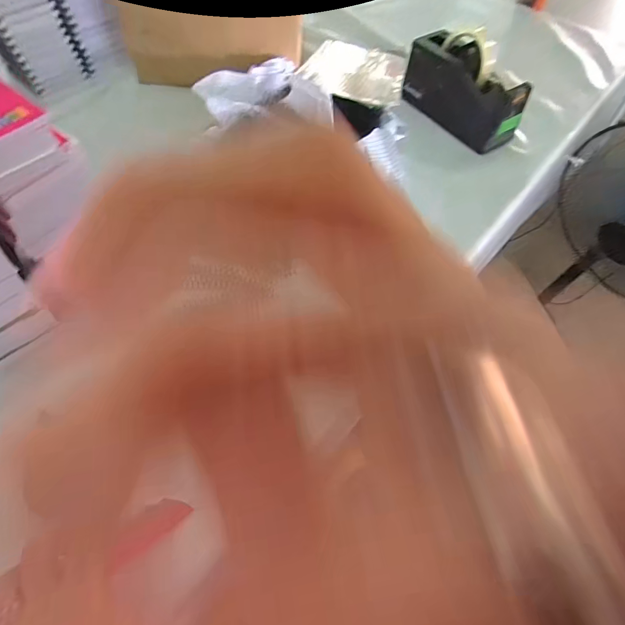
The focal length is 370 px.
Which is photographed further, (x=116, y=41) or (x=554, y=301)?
(x=554, y=301)

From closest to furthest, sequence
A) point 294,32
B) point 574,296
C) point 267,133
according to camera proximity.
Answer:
point 267,133 < point 294,32 < point 574,296

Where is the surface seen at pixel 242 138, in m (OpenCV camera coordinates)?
(-0.092, -0.229, 0.484)

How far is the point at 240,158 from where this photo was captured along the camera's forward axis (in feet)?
1.61

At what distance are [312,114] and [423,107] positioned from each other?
9.65 inches

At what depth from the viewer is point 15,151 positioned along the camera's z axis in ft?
0.91

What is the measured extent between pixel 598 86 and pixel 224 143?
2.304ft

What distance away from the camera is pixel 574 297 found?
1042 millimetres

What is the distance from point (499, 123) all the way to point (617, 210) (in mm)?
420

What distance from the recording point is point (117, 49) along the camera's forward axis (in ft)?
2.07

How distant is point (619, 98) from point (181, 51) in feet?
2.91

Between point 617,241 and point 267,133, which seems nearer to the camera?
point 267,133

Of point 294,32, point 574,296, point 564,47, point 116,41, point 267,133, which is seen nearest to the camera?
point 267,133

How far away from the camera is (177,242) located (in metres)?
0.50

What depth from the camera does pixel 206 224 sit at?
50.5 centimetres

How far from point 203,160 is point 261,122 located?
9.0 cm

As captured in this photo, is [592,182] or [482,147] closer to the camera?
[482,147]

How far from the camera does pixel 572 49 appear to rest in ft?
2.49

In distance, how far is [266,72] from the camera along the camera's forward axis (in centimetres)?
54.9

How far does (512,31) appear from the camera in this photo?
81.6 centimetres

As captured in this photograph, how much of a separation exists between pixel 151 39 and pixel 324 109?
334 mm

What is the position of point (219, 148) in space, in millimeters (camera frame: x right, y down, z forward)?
(-122, -215, 483)

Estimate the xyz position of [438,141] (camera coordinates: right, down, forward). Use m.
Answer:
(0.213, -0.291, 0.624)
